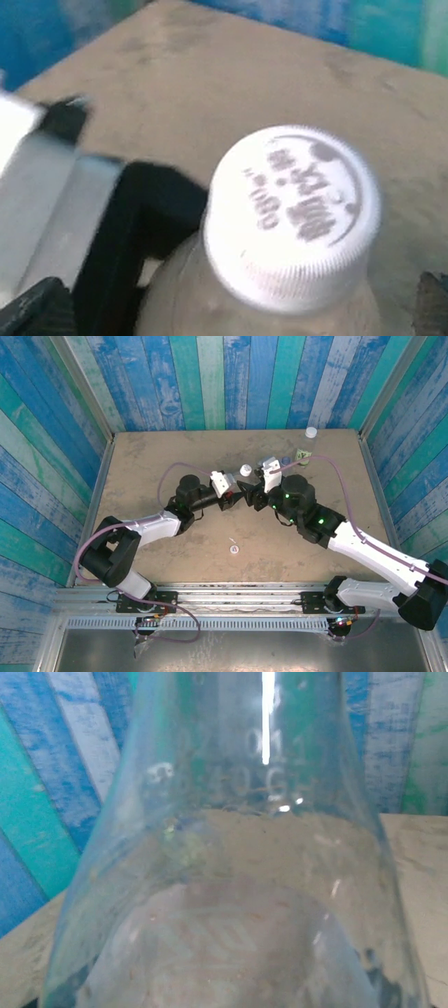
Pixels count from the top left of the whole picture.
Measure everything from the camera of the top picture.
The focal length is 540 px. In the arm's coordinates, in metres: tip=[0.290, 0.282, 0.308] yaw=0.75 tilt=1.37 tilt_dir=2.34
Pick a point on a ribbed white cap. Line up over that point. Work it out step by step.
Ribbed white cap: at (293, 213)
Going straight down, the gripper lands at: (244, 303)
Offset right in the picture ~ 0.010 m
Offset up in the picture ~ 0.005 m
Picture right, in the arm's axes = (cos(yaw), sin(yaw)) = (cos(0.75), sin(0.75)) = (0.732, 0.682)
Picture up, in the arm's axes = (-sin(yaw), cos(yaw)) = (-0.682, 0.732)
Move = offset right * picture right + offset up * picture up = 0.010 * (0.732, 0.682) + 0.005 * (-0.682, 0.732) = (0.004, 0.010) m
Goal = tip + move = (0.290, 0.282) + (0.004, 0.010) = (0.294, 0.292) m
Length of the move = sqrt(0.004**2 + 0.010**2) = 0.011 m
Lined up before the move (within 0.02 m)? 0.011 < 0.02, so yes
